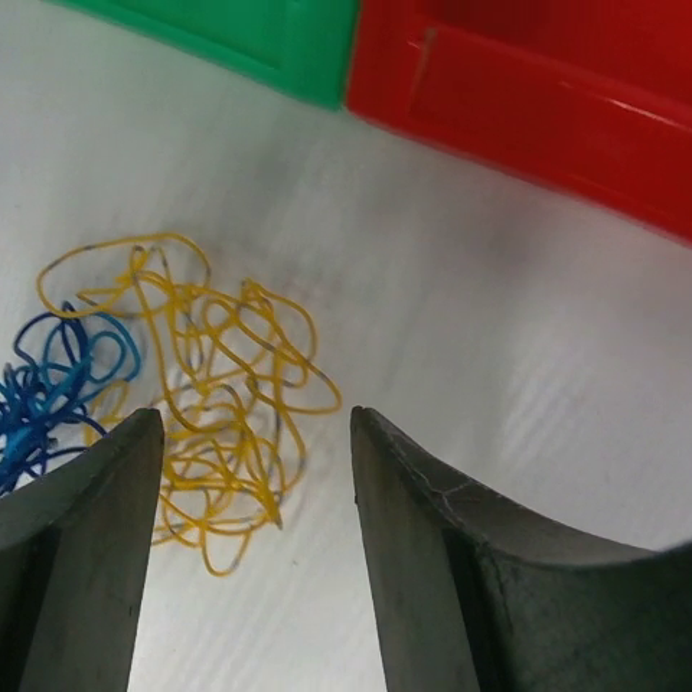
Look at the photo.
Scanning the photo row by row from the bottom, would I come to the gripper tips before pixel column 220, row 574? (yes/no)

No

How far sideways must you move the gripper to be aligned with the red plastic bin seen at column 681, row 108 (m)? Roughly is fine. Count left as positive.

-0.08

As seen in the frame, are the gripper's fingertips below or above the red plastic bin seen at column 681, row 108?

Below

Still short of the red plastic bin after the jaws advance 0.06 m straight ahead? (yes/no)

No

